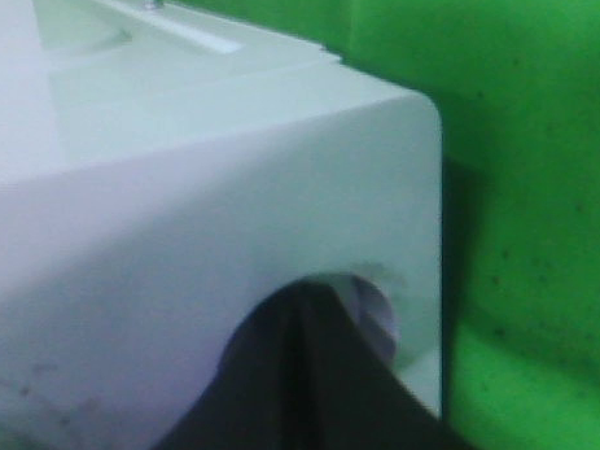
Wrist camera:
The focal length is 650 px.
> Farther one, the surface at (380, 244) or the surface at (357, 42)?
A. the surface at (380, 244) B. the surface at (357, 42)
B
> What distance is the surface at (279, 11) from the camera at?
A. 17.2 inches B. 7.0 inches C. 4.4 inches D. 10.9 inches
B
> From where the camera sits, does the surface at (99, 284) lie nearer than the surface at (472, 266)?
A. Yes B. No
A
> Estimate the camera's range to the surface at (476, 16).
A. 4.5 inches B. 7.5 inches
A
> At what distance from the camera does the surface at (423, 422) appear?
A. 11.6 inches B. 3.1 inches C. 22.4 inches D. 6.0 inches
B
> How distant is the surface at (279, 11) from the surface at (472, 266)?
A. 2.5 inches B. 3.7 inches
B
